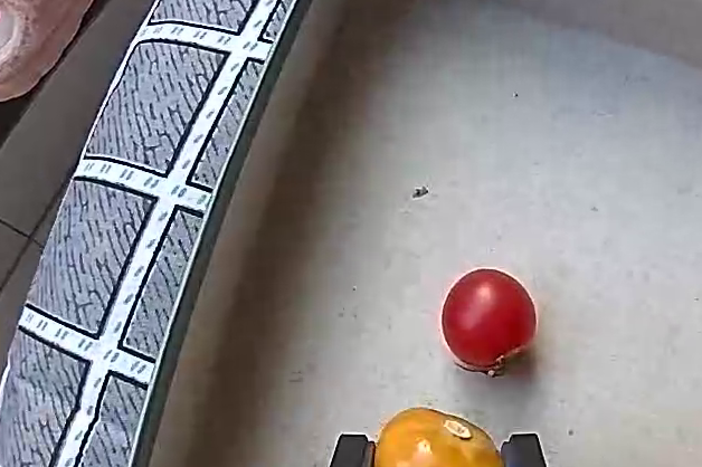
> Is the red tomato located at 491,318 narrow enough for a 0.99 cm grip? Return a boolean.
false
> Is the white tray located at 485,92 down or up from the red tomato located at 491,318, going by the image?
up
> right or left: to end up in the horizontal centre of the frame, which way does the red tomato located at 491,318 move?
left
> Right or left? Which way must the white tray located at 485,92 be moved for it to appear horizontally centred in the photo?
left
